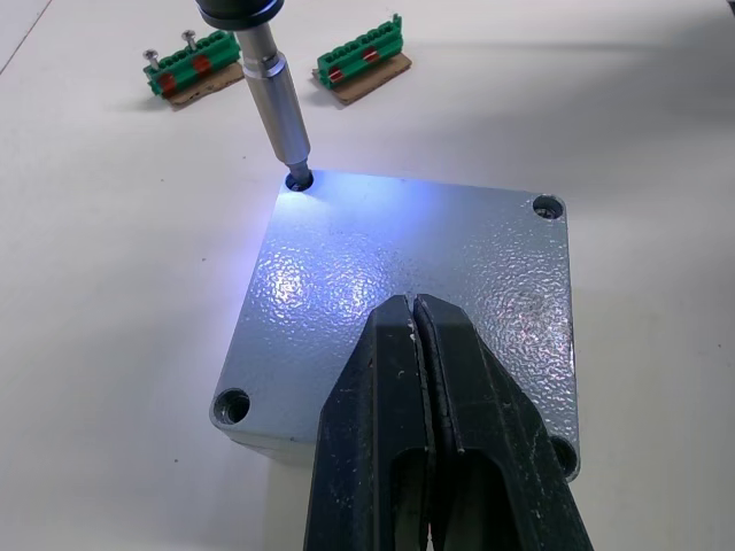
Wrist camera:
**How far does the lid at <402, 263> sit from pixel <289, 378>? (Unit: m) Digits only.**
0.037

**Calculate the distance from pixel <358, 39> to pixel <155, 308>. (Unit: m) Digits only.**
0.140

**Does pixel <278, 480> or pixel <358, 39> sit farther from the camera?**
pixel <358, 39>

